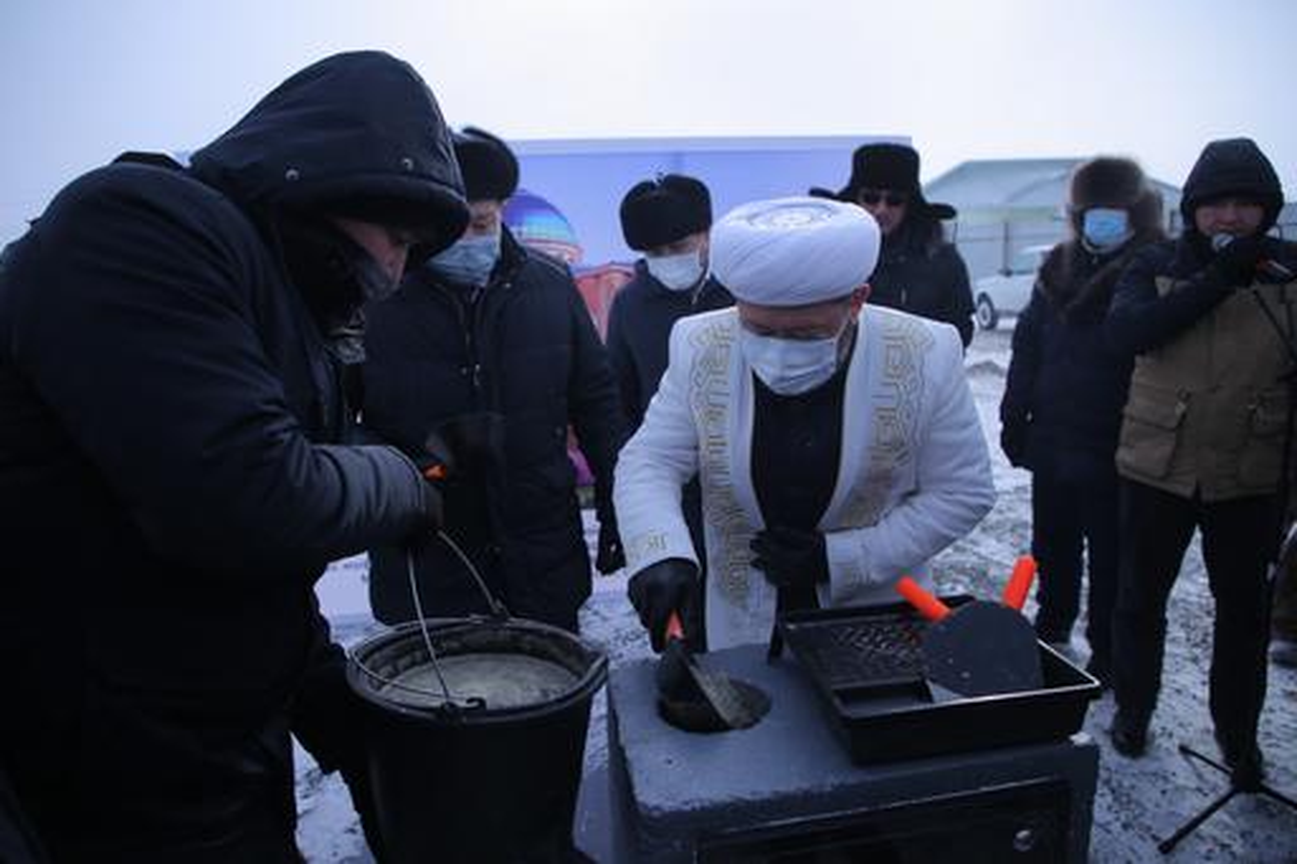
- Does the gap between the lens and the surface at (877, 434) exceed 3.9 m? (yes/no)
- No
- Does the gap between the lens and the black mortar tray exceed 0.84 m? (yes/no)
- Yes
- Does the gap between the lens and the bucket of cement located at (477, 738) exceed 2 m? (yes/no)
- No
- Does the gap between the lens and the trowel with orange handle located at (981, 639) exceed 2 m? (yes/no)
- No
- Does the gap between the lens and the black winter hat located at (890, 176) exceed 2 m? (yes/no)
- Yes
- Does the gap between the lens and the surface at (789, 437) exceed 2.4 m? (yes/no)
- No
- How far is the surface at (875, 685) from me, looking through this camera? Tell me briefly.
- The surface at (875, 685) sits 1.28 m from the camera.
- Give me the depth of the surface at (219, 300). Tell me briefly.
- The z-distance from the camera to the surface at (219, 300) is 1.01 m.
